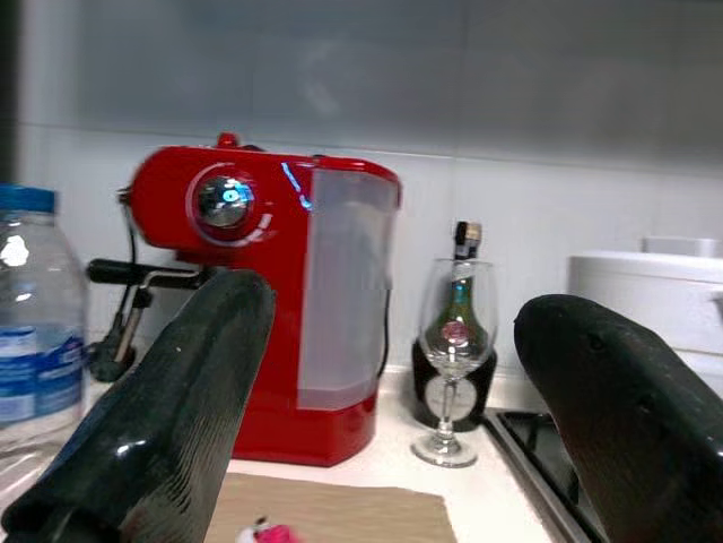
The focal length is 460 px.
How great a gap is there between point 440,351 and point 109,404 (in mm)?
401

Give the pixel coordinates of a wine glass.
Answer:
[452, 339]

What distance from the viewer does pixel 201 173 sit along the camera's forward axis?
14.99 inches

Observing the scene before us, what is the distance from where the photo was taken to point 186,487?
0.199 ft

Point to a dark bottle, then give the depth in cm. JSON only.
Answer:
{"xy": [461, 294], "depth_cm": 46.3}

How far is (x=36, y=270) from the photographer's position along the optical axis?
21.9 centimetres

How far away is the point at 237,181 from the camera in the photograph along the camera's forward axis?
0.38m

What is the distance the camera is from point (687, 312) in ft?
1.17

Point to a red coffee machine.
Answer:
(282,328)

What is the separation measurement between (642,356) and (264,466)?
0.38 metres

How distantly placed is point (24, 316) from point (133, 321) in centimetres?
21.0

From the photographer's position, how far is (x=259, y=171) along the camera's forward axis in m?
0.38

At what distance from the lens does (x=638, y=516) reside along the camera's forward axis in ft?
0.21

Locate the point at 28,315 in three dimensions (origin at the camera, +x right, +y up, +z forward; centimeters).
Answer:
(-15.5, -2.3, 21.4)

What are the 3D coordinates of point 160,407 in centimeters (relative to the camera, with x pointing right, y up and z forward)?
(-2.5, -1.8, 5.7)

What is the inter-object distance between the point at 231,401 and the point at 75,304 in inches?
7.75

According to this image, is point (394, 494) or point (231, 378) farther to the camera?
point (394, 494)

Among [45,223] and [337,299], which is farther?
[337,299]

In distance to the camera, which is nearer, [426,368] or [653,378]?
[653,378]

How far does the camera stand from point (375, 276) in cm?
42.2
